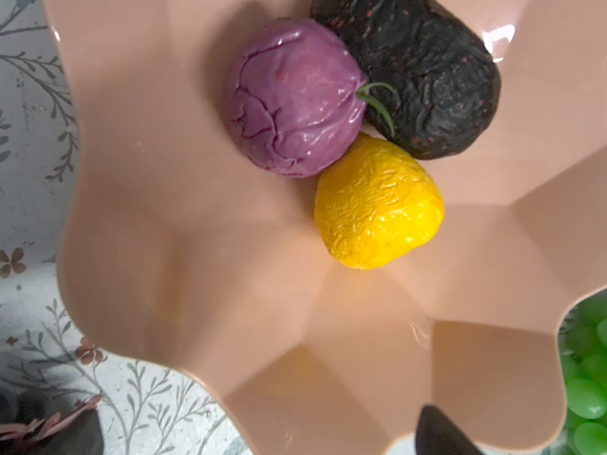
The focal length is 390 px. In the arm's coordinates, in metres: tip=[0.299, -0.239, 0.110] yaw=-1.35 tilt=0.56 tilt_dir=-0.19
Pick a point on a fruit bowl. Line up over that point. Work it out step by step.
Fruit bowl: pixel (204, 282)
Where the gripper would land: (220, 363)
Offset right in the picture ≈ -0.004 m
Offset up in the picture ≈ 0.025 m
Picture right, in the arm's axes = (cos(yaw), sin(yaw)) = (cos(-1.35), sin(-1.35)) = (0.219, -0.976)
Picture up, in the arm's axes = (-sin(yaw), cos(yaw)) = (0.976, 0.219)
Move = offset right * picture right + offset up * picture up = -0.004 * (0.219, -0.976) + 0.025 * (0.976, 0.219) = (0.024, 0.009) m
Goal = tip + move = (0.299, -0.239) + (0.024, 0.009) = (0.323, -0.230) m
Distance to move = sqrt(0.024^2 + 0.009^2) = 0.026 m
Lined up before moving (within 0.02 m)? 0.026 >= 0.02, so no
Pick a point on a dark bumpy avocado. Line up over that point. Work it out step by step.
Dark bumpy avocado: pixel (413, 46)
Where the gripper would land: (220, 363)
Offset right in the picture ≈ 0.074 m
Offset up in the picture ≈ 0.111 m
Picture right, in the arm's axes = (cos(yaw), sin(yaw)) = (cos(-1.35), sin(-1.35)) = (0.219, -0.976)
Picture up, in the arm's axes = (-sin(yaw), cos(yaw)) = (0.976, 0.219)
Move = offset right * picture right + offset up * picture up = 0.074 * (0.219, -0.976) + 0.111 * (0.976, 0.219) = (0.125, -0.048) m
Goal = tip + move = (0.299, -0.239) + (0.125, -0.048) = (0.424, -0.287) m
Distance to move = sqrt(0.125^2 + (-0.048)^2) = 0.134 m
Lined up before moving (within 0.02 m)? 0.134 >= 0.02, so no
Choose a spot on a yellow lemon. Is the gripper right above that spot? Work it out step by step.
Yellow lemon: pixel (378, 200)
Where the gripper would land: (220, 363)
Offset right in the picture ≈ 0.061 m
Offset up in the picture ≈ 0.055 m
Picture right, in the arm's axes = (cos(yaw), sin(yaw)) = (cos(-1.35), sin(-1.35)) = (0.219, -0.976)
Picture up, in the arm's axes = (-sin(yaw), cos(yaw)) = (0.976, 0.219)
Move = offset right * picture right + offset up * picture up = 0.061 * (0.219, -0.976) + 0.055 * (0.976, 0.219) = (0.067, -0.047) m
Goal = tip + move = (0.299, -0.239) + (0.067, -0.047) = (0.366, -0.286) m
Distance to move = sqrt(0.067^2 + (-0.047)^2) = 0.082 m
Lined up (within 0.02 m)? 0.082 >= 0.02, so no
